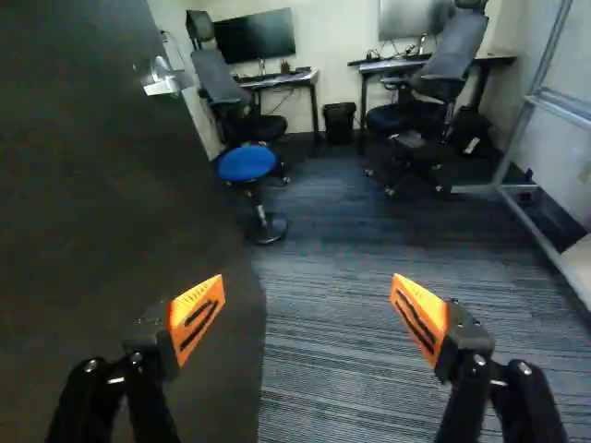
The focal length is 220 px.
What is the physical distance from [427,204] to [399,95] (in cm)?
91.1

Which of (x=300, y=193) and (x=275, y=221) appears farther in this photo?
(x=300, y=193)

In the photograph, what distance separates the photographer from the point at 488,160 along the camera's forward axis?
1962mm

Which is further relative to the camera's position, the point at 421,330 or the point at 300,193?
the point at 300,193

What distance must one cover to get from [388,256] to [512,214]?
0.92 m

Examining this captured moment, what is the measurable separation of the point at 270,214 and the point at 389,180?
107.9 centimetres

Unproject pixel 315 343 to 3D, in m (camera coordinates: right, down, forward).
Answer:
(0.052, 0.506, 0.979)

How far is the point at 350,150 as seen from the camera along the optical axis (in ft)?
8.09

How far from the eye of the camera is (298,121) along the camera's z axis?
285.5 cm

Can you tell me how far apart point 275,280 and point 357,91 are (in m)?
2.35

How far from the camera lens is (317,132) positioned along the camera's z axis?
8.861 ft

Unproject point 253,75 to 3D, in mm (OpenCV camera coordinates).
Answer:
(-584, -1808, 2555)

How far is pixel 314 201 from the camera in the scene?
1804mm

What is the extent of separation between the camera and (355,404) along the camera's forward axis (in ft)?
2.63

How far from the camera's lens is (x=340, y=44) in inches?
87.84

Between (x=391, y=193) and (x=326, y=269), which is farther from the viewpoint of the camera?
(x=391, y=193)

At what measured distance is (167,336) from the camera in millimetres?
115

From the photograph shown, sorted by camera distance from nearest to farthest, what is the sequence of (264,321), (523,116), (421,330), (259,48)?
(421,330), (264,321), (523,116), (259,48)

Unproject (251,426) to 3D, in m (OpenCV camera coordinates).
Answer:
(-0.174, 0.659, 0.726)

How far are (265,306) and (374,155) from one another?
191.5 cm

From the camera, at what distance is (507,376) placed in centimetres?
9.9

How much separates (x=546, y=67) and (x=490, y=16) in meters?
1.55

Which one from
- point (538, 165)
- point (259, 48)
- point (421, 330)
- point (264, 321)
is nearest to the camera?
point (421, 330)
